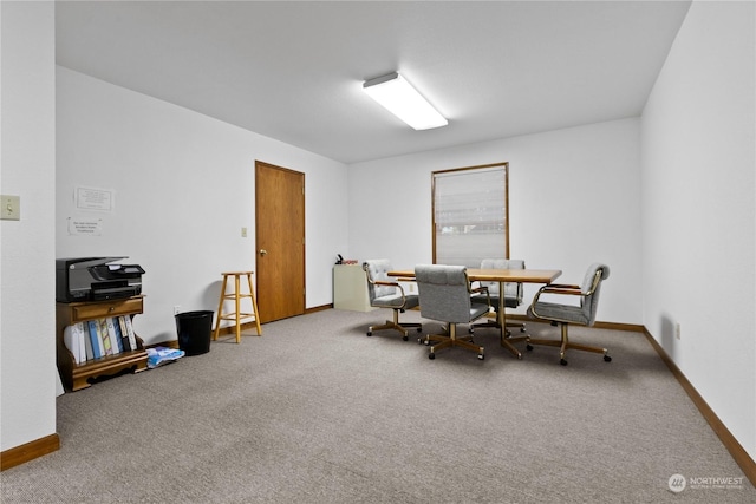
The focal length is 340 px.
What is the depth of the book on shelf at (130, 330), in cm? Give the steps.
Edge pixels: (125, 315), (136, 349)
True span ≈ 32.1 cm
Span in pixels = √((136 - 125)² + (349 - 315)²) = 36 px
Distance from the camera = focal length · true span / span in pixels = 340 · 32.1 / 36 = 303.2 cm
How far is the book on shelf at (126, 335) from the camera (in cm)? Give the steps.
Edge pixels: (123, 316), (131, 351)
True span ≈ 32.0 cm
Span in pixels = √((131 - 123)² + (351 - 316)²) = 36 px
Distance from the camera = focal length · true span / span in pixels = 340 · 32.0 / 36 = 302.2 cm
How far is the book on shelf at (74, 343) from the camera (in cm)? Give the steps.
Edge pixels: (75, 323), (78, 364)
True span ≈ 32.3 cm
Span in pixels = √((78 - 75)² + (364 - 323)²) = 41 px
Distance from the camera = focal length · true span / span in pixels = 340 · 32.3 / 41 = 267.9 cm
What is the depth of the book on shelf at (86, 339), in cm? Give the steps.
Edge pixels: (82, 322), (88, 360)
True span ≈ 32.2 cm
Span in pixels = √((88 - 82)² + (360 - 322)²) = 38 px
Distance from the camera = focal length · true span / span in pixels = 340 · 32.2 / 38 = 288.1 cm
